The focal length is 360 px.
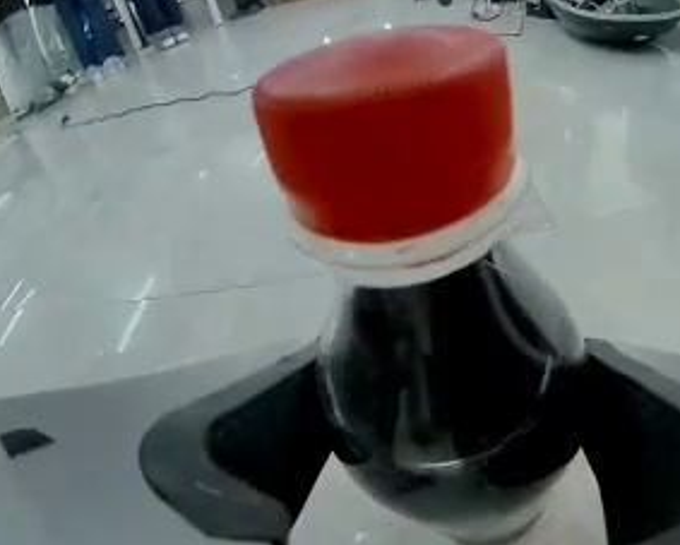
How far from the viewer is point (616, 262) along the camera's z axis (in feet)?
0.836

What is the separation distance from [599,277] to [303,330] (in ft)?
0.845

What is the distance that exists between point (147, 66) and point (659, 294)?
226.9 cm

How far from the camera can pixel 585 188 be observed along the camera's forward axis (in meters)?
0.320

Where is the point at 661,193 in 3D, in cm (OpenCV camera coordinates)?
(32.6, -6.3, 27.3)

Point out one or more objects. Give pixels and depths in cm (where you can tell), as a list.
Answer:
- soda bottle (400, 366): 8.2 cm
- red cap (390, 140)

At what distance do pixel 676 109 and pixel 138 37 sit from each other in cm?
315.6

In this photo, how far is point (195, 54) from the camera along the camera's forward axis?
5.233 feet

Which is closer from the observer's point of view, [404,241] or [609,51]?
[404,241]

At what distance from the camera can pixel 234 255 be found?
1.453ft

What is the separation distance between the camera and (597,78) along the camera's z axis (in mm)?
460

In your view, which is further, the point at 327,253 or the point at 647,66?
the point at 647,66

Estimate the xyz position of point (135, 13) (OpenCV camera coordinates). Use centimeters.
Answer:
(-158.8, -167.1, 214.3)

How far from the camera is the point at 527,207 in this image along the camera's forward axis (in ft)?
1.107

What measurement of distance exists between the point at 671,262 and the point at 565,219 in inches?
4.28

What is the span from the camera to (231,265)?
0.433 meters

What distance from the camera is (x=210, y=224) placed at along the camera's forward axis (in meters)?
0.505

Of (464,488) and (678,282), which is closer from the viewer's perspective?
(464,488)
